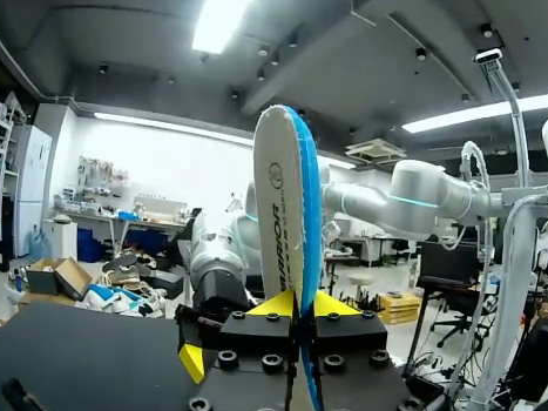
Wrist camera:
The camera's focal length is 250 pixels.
the surface at (166, 264) range from camera: 3.27 meters.
the surface at (197, 110) range from camera: 4.21 meters.
the surface at (312, 41) range from camera: 2.27 meters.
the surface at (405, 246) range from camera: 5.71 meters.
the surface at (346, 67) range from camera: 3.18 meters.
the surface at (446, 174) range from camera: 0.50 meters.
camera-to-surface at (437, 46) distance: 2.15 meters.
3D distance between the surface at (446, 174) and the surface at (346, 67): 3.39 meters.
